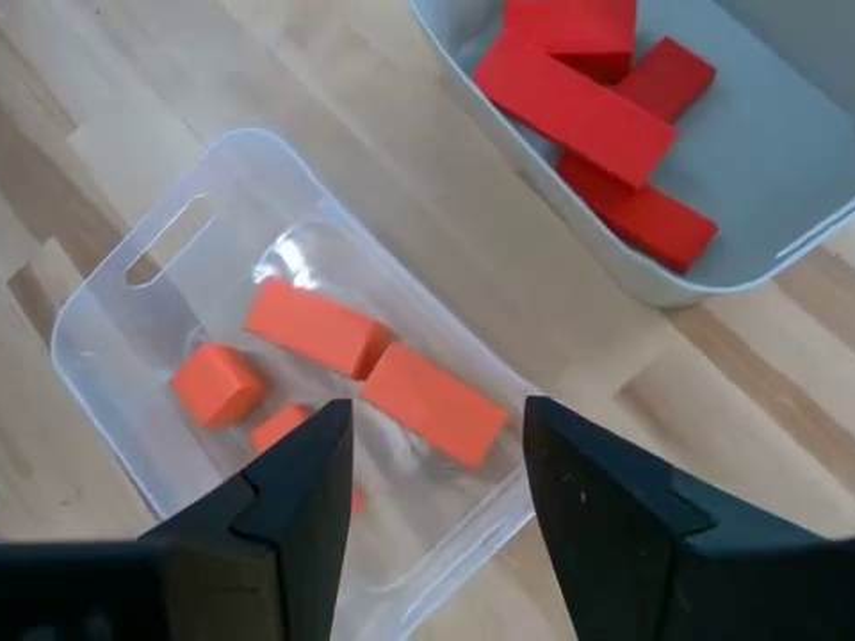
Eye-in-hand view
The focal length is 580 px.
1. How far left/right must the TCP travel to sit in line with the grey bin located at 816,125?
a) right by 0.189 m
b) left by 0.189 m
a
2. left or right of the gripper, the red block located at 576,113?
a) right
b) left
a
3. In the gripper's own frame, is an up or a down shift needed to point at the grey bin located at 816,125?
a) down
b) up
b
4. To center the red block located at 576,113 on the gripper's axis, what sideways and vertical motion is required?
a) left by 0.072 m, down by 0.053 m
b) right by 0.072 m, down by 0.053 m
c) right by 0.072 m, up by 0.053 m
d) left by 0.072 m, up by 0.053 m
c
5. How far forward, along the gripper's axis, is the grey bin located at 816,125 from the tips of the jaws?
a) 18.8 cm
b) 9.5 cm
a
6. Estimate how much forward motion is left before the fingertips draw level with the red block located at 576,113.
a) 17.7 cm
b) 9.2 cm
a
